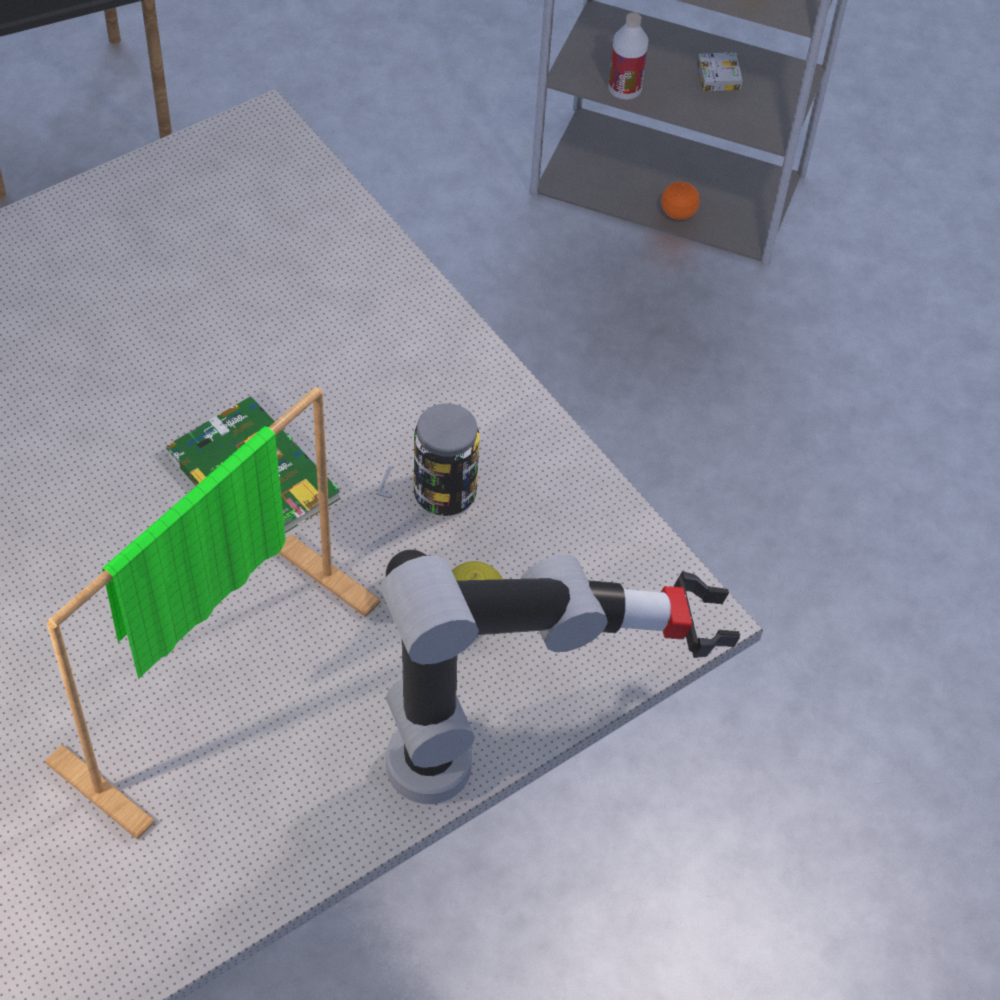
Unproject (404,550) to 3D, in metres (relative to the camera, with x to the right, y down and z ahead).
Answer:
(-0.125, 0.066, 2.541)

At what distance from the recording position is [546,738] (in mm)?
2449

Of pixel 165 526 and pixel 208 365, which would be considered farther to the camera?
pixel 208 365

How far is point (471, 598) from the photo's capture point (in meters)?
2.134

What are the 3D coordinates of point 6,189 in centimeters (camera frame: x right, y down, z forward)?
(-107.2, -67.4, 420.3)

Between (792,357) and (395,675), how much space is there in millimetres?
1777

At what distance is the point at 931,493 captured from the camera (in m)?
3.832

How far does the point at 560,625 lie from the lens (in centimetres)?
229.4

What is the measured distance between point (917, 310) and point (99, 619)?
86.43 inches

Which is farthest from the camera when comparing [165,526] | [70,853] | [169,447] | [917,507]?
[917,507]

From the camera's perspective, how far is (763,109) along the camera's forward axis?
13.084 feet

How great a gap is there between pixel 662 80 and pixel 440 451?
5.766 feet

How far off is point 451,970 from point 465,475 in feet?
3.414

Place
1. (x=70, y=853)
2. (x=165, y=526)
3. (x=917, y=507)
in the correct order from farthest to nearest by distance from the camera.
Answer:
(x=917, y=507) > (x=70, y=853) > (x=165, y=526)

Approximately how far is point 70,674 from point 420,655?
0.391 metres

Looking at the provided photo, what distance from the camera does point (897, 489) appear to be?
3.834 metres

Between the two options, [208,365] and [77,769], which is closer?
[77,769]

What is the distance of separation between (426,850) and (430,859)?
0.060 ft

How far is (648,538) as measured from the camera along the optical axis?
8.640 ft

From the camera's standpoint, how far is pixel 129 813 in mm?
2351

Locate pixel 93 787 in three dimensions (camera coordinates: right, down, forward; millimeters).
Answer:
(-495, 350, 2356)

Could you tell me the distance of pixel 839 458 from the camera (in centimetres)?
387.3

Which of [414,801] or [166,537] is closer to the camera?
[166,537]
